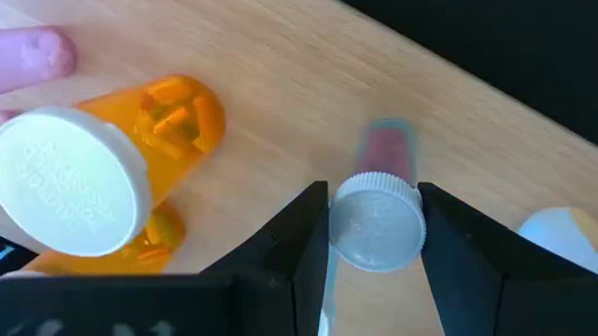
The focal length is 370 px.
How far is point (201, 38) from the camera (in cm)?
14.9
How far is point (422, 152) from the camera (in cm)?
15.4
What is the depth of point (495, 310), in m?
0.062
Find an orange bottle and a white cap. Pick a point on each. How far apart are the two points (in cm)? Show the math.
Orange bottle: pixel (90, 162), depth ~ 9.9 cm
White cap: pixel (70, 185), depth ~ 10.2 cm
Difference across the image ~ 1.0 cm
Depth difference = 10.2 - 9.9 = 0.3 cm
Distance = sqrt(difference across the image**2 + depth difference**2) = sqrt(1.0**2 + 0.3**2) = 1.0 cm
